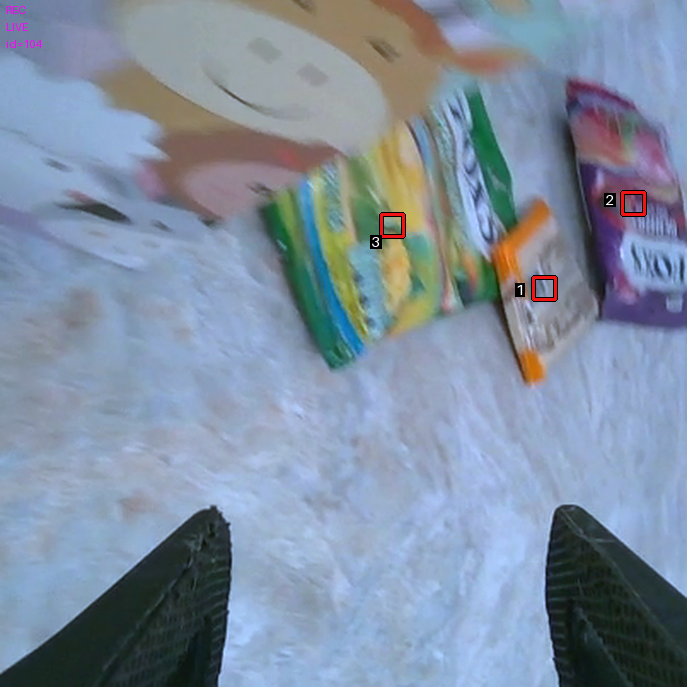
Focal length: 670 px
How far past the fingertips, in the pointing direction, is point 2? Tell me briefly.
Looks like 0.359 m.
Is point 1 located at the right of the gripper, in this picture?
Yes
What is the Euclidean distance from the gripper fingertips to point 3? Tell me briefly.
I estimate 0.185 m.
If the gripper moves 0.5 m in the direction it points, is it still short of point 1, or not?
No
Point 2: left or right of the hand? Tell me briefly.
Right!
